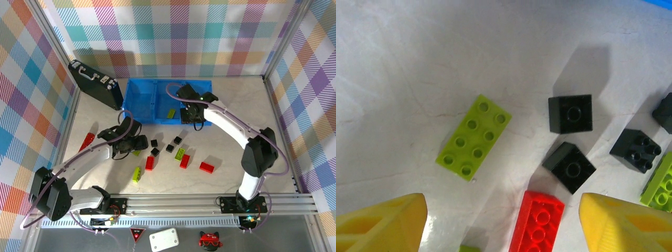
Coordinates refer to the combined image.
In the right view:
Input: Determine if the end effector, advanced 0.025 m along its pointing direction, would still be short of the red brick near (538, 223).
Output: yes
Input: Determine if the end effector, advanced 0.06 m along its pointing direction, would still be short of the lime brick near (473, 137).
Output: yes
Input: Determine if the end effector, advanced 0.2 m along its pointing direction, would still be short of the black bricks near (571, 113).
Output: no
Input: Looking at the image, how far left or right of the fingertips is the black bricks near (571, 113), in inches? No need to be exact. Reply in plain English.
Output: To be in line with the black bricks near (571, 113), the fingertips should slide 2 in to the right.
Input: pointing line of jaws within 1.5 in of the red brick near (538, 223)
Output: no
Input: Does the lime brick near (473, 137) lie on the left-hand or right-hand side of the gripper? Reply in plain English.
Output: Measured against the claw, the lime brick near (473, 137) lies left.
